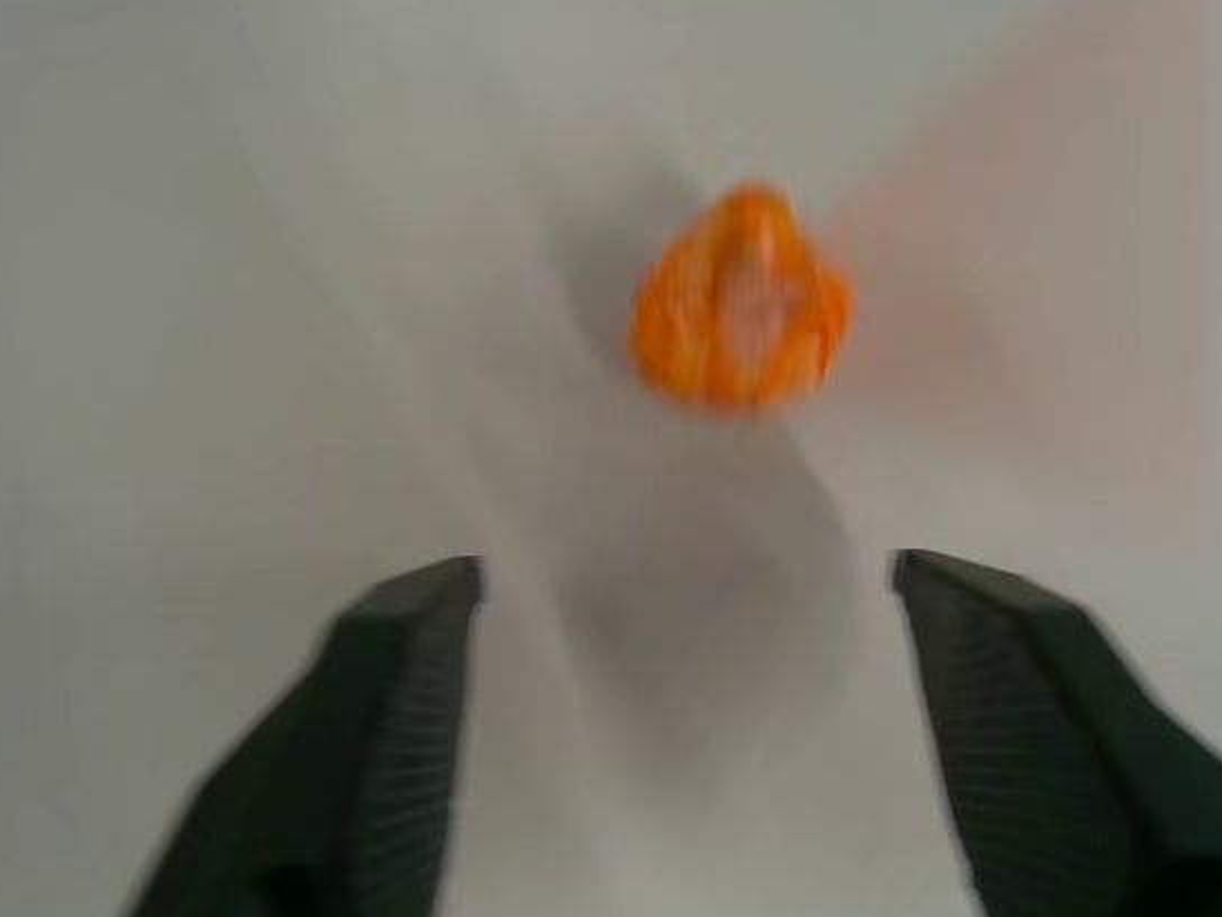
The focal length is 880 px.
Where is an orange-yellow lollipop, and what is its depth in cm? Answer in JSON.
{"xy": [741, 295], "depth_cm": 11.1}
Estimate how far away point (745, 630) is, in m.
0.112
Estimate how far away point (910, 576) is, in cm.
9.5
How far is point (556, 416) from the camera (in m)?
0.119
